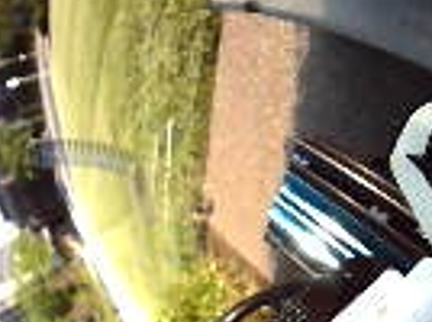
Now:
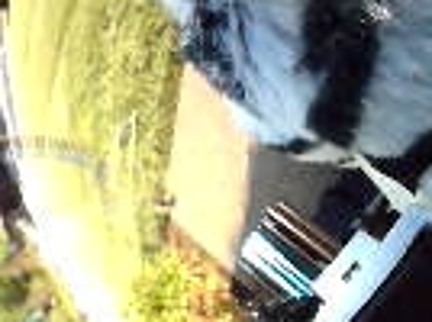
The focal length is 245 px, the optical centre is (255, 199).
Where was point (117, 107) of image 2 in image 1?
[155, 116]
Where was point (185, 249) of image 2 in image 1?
[223, 258]
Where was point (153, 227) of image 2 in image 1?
[191, 235]
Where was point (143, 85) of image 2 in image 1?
[178, 90]
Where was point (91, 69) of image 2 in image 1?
[130, 82]
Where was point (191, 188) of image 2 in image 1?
[228, 192]
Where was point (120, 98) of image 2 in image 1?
[158, 106]
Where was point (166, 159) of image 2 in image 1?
[202, 164]
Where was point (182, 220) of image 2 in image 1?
[220, 227]
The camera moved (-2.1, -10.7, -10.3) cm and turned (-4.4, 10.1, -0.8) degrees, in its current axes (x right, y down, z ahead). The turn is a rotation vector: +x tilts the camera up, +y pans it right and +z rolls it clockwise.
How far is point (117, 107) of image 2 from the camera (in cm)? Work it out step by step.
Same point in image 1: (155, 116)
Lens distortion: too large to triangulate
Depth by eye ~ 191.2 cm
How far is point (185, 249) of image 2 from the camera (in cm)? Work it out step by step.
Same point in image 1: (223, 258)
Lens distortion: small
Without the rotation = (223, 258) rotated by (4.4, -10.1, 0.8) degrees = (178, 240)
Disparity in y = 240 - 249 = -9 px, too small to triangulate
Depth by eye ~ 221.8 cm
